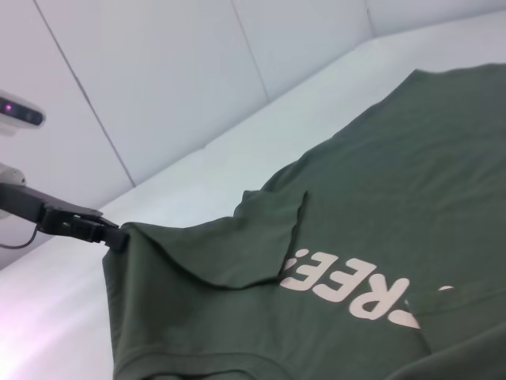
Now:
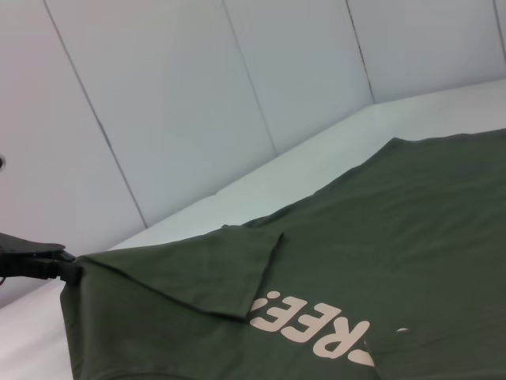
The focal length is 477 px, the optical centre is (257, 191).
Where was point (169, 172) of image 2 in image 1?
[155, 126]
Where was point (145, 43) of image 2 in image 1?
out of view
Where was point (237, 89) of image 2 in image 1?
[223, 30]
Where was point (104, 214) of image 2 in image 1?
[90, 174]
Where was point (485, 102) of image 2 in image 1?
[491, 37]
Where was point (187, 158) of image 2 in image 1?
[174, 110]
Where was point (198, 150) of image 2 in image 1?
[184, 101]
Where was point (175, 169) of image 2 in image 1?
[161, 122]
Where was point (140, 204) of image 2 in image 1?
[127, 162]
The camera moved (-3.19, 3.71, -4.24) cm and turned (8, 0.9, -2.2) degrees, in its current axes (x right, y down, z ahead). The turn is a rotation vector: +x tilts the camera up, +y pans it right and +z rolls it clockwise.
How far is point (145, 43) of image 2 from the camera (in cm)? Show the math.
Same point in image 1: out of view, so can't triangulate
Estimated depth ≈ 96.9 cm
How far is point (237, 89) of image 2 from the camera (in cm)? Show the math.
Same point in image 1: (223, 30)
Lens distortion: small
Without the rotation = (223, 30) rotated by (-8, -0.9, 2.2) degrees = (222, 100)
Parallax in x = 222 - 237 = -15 px
Pixels from centre = 222 - 257 = -35 px
Depth = (focal length × move right - pixels from centre × move ahead) / parallax = (477 × (-3.19) - (-35) × (-4.24)) / (-15) = (-1521.63 - 148.4) / (-15) = -1670.03 / (-15) = 111.3 cm
